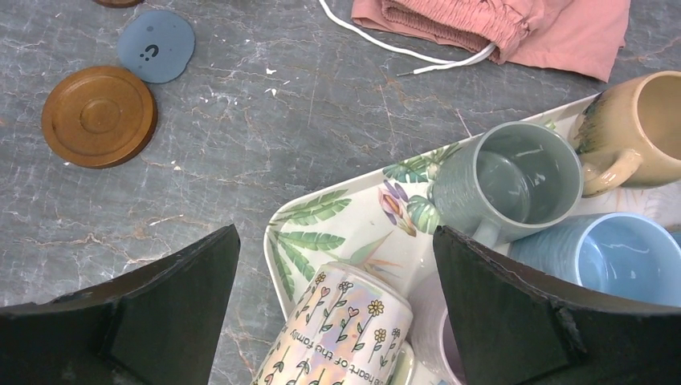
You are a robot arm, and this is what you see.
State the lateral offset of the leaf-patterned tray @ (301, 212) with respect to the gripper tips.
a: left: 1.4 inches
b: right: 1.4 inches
a: left: 1.4 inches
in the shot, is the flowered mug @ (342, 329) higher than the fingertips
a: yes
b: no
b: no
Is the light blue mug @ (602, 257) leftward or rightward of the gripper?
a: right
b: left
a: right
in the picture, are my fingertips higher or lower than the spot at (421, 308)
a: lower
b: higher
b: higher
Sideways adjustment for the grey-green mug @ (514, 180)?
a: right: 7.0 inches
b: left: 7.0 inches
a: right: 7.0 inches
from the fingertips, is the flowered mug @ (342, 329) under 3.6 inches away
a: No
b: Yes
a: No
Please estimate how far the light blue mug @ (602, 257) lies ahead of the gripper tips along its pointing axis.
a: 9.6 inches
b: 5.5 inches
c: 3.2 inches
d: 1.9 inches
c: 3.2 inches
